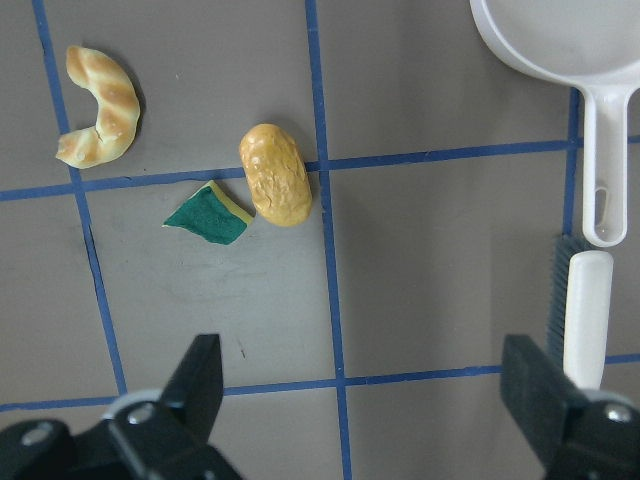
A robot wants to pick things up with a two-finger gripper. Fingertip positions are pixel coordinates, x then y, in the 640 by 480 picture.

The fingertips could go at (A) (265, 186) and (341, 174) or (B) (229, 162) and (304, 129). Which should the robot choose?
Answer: B

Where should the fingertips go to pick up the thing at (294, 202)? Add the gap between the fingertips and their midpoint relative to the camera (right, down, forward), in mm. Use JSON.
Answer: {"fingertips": [[239, 185], [317, 165]], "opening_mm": 73, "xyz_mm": [-42, -58, 424]}

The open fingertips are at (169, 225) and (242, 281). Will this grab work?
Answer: No

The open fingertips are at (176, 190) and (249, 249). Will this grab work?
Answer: Yes

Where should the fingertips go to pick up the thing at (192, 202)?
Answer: [[187, 184], [234, 253]]

